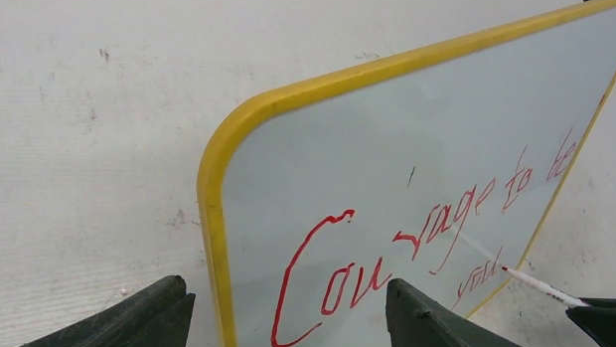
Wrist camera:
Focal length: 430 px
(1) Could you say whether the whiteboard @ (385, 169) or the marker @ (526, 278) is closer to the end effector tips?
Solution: The whiteboard.
